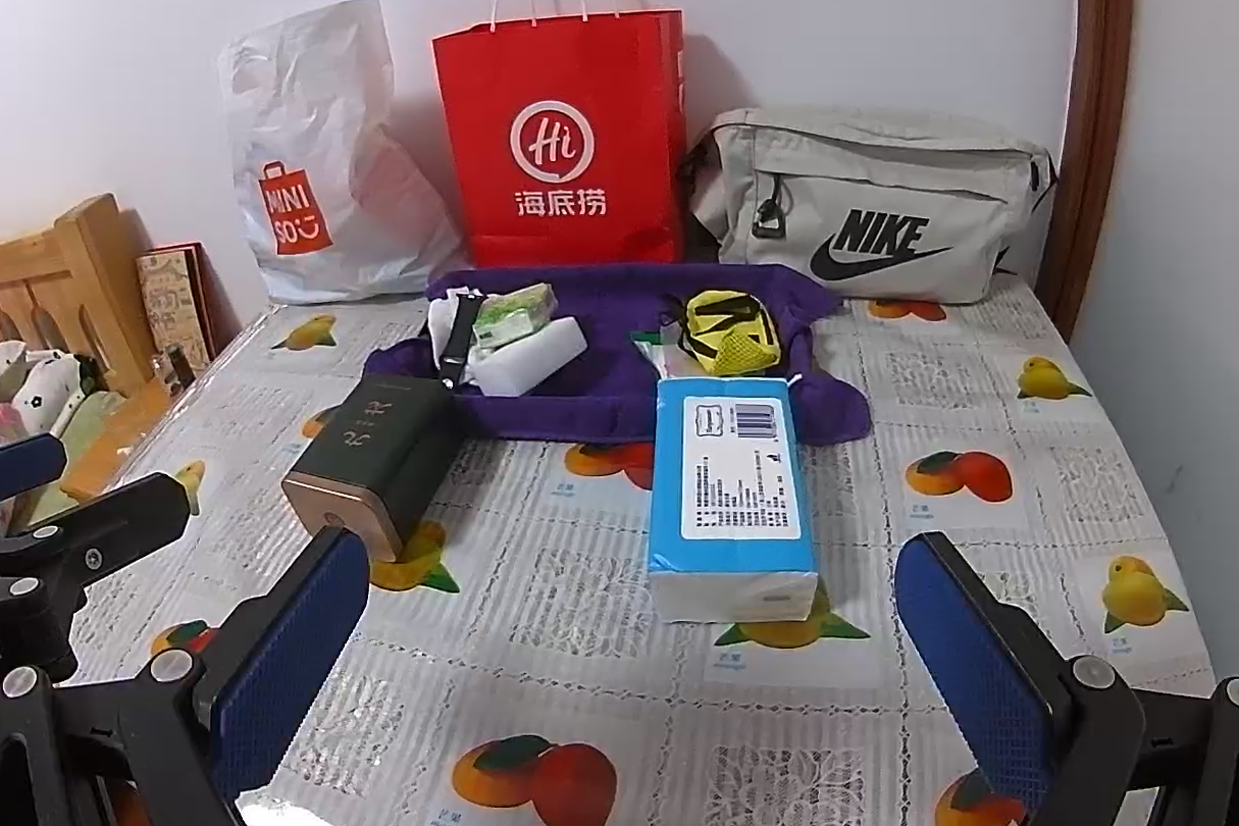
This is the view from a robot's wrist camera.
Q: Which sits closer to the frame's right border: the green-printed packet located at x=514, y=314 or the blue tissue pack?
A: The blue tissue pack
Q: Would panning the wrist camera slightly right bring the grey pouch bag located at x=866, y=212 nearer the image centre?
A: Yes
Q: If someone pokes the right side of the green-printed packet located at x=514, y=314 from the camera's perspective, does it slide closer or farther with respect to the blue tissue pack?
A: Farther
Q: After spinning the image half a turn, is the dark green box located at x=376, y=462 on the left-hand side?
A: No
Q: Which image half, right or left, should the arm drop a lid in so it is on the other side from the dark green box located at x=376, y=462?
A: Right
